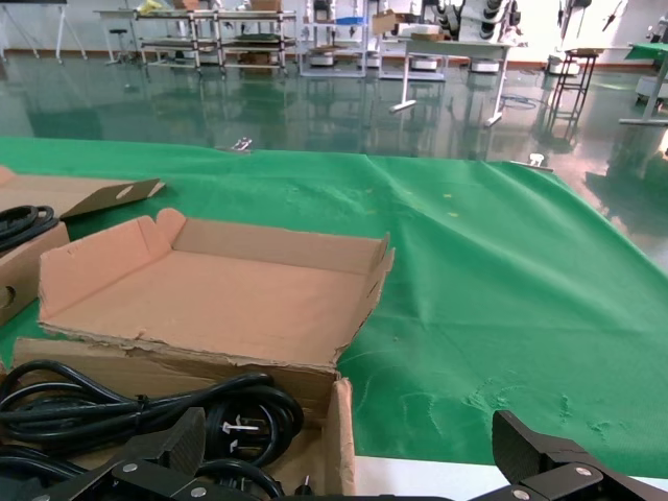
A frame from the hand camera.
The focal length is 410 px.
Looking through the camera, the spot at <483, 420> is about 28 centimetres away.
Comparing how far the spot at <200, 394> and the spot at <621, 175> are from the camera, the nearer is the spot at <200, 394>.
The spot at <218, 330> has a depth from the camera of 31 centimetres.
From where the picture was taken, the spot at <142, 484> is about 9 centimetres away.
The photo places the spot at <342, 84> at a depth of 409 centimetres.
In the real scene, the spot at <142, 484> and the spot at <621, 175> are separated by 296 centimetres, point to point.
